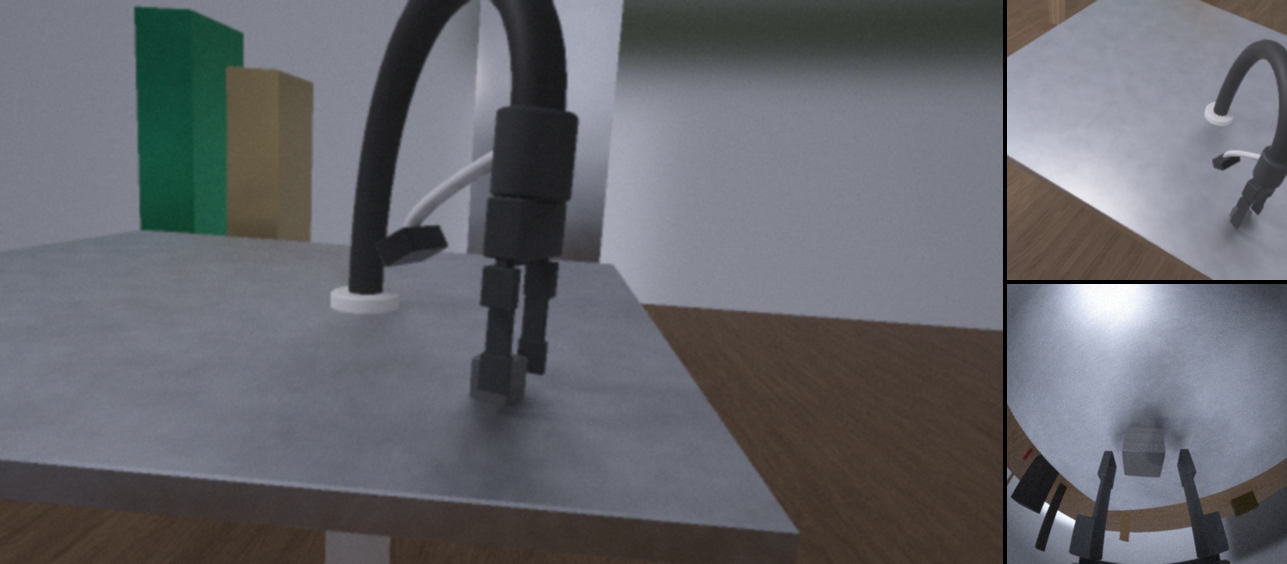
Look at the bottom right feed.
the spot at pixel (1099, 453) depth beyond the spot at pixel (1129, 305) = 84 millimeters
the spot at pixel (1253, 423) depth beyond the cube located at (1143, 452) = 22 millimeters
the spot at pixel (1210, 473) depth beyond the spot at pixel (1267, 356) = 94 millimeters
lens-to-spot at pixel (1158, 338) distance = 86 millimeters
